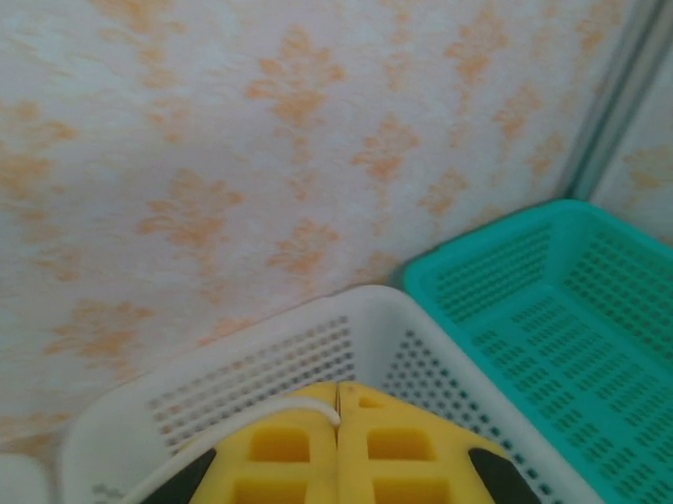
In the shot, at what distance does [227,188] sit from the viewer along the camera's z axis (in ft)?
0.796

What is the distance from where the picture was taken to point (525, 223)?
434 mm

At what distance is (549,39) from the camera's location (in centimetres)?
32.3

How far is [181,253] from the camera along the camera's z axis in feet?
0.825

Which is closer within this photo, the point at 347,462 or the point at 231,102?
the point at 347,462

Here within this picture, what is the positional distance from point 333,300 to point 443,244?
0.462ft

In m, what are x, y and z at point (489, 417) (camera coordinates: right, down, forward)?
(0.101, 0.115, 0.278)

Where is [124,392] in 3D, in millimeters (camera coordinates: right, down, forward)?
(-148, 98, 279)

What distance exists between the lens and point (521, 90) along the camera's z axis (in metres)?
0.342

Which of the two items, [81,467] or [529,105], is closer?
[81,467]

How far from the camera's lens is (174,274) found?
0.844 ft

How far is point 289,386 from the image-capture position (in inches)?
13.84

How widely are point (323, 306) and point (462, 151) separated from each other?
175 mm

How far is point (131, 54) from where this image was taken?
0.581 ft

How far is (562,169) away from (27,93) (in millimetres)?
487

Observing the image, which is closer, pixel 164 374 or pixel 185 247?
pixel 185 247

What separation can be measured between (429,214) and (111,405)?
29.0cm
